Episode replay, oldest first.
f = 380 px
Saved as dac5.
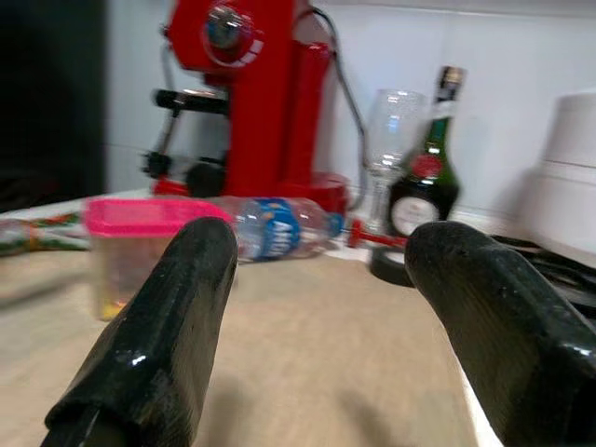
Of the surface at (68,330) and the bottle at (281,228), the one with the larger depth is the bottle at (281,228).
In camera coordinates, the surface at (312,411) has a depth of 193 mm.
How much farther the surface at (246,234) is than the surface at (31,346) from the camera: 153 mm.
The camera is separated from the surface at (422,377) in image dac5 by 236 mm.
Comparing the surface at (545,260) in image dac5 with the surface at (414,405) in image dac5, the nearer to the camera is the surface at (414,405) in image dac5.
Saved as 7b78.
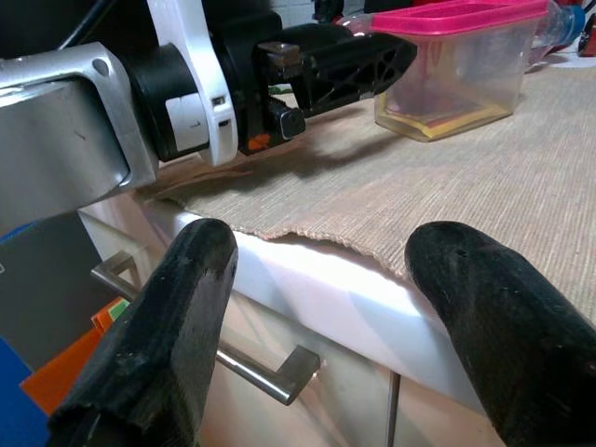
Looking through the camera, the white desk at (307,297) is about 160 mm away.
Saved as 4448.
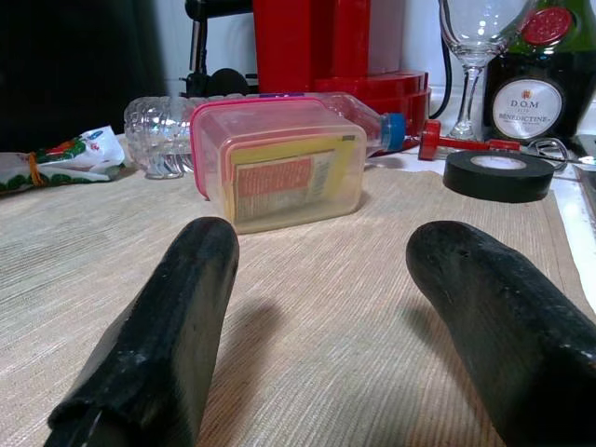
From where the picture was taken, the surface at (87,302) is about 152 mm away.
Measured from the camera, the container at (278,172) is 204 mm away.
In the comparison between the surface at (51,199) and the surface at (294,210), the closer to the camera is the surface at (294,210).
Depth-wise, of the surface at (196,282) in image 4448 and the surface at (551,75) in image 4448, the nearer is the surface at (196,282) in image 4448.
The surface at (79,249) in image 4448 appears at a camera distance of 195 mm.
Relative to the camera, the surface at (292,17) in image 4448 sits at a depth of 342 mm.
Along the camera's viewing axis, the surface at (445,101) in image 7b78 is 221 mm out.
